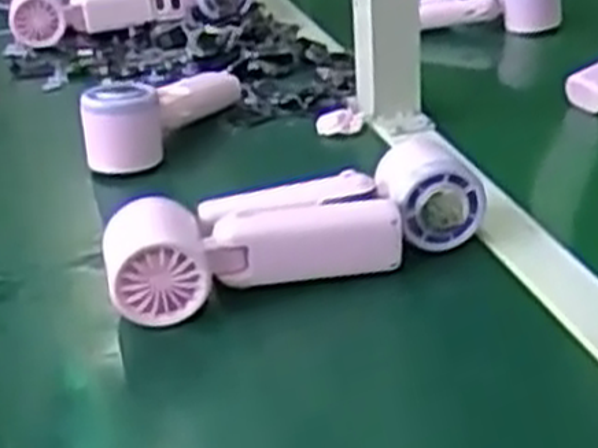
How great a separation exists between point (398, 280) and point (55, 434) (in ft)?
0.736

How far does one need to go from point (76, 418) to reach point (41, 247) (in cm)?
19.1

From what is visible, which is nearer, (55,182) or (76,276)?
(76,276)

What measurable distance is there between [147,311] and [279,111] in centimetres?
32.1

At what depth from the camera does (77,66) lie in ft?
3.347

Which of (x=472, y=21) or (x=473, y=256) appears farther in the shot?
(x=472, y=21)

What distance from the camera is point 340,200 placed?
631 millimetres

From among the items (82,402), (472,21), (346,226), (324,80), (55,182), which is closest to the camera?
(82,402)

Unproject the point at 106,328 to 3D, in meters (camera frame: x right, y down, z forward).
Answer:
(-0.106, 0.057, 0.597)

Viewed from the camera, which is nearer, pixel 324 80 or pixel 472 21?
pixel 324 80

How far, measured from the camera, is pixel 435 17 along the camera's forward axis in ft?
3.341

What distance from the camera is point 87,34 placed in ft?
3.497

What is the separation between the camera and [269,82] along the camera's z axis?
92.2 centimetres

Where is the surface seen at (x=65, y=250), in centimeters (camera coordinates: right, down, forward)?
(-14.7, 1.6, 68.2)

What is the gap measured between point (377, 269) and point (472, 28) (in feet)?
1.567

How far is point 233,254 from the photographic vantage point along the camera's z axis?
1.982 ft

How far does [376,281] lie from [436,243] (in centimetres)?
4.4

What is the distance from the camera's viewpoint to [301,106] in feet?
2.870

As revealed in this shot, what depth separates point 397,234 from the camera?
61.5 centimetres

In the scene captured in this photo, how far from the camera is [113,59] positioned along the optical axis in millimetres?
1016

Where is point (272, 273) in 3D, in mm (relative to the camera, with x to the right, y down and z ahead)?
(-15, 28, 613)

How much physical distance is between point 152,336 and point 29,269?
112mm

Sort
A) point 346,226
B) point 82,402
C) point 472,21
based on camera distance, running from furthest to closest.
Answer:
1. point 472,21
2. point 346,226
3. point 82,402
